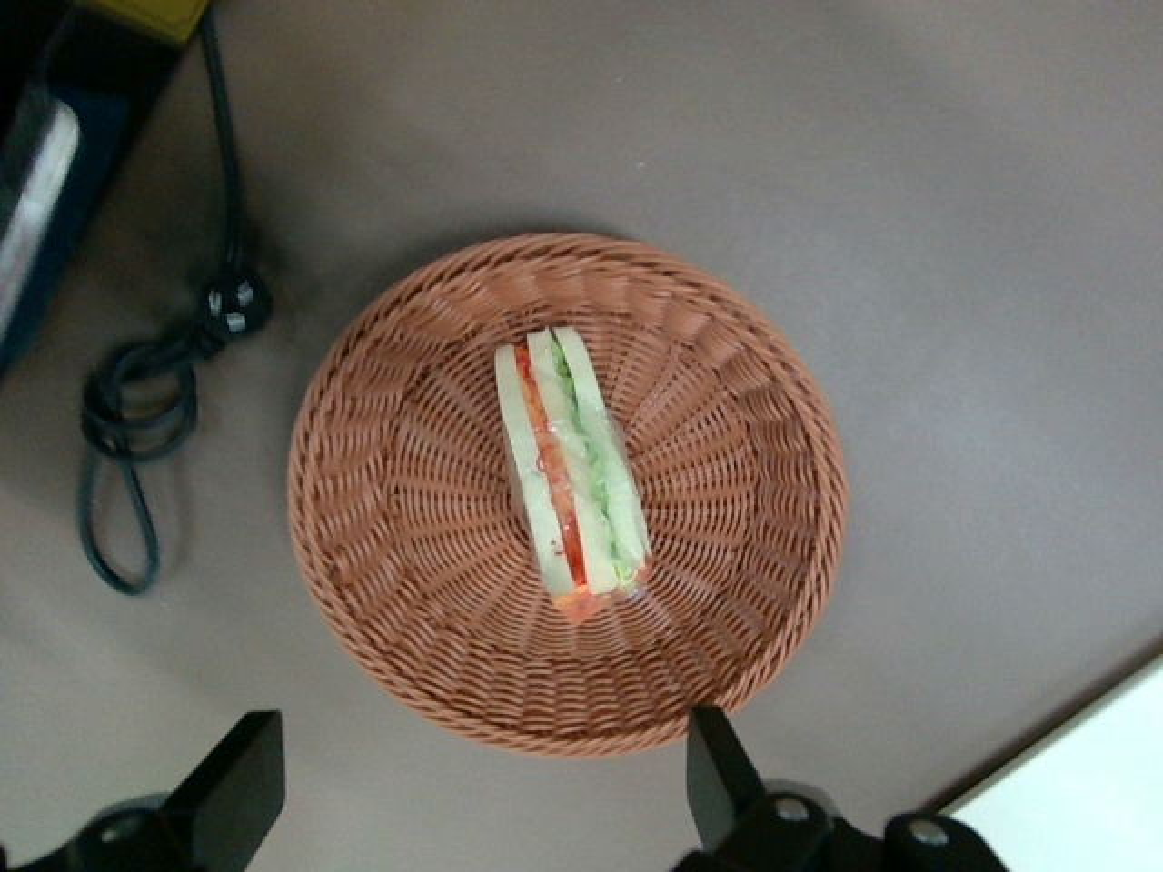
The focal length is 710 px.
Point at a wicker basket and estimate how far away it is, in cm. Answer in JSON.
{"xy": [373, 547], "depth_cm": 41.1}
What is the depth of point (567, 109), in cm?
36.7
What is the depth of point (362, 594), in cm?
40.3
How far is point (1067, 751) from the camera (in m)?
0.460
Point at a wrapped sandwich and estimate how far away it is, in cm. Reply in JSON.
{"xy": [567, 469], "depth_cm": 32.5}
